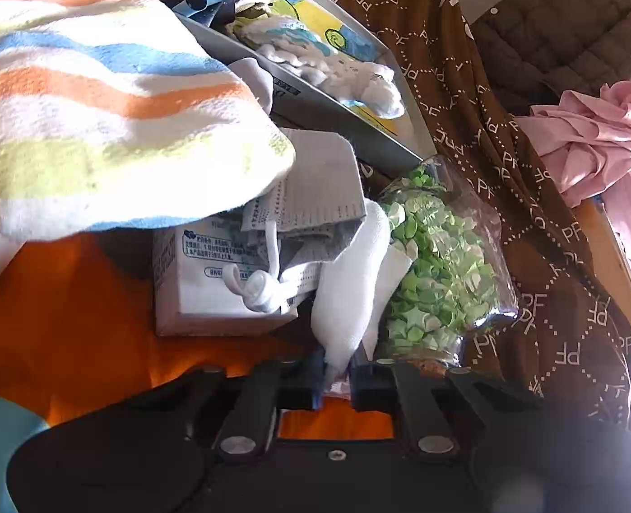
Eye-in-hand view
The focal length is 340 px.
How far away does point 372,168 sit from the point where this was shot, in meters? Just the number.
0.261
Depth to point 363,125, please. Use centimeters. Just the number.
21.7
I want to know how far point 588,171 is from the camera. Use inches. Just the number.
16.3
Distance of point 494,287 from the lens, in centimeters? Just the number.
21.9
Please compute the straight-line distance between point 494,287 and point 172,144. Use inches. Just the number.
8.9
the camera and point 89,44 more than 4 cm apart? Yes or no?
Yes.
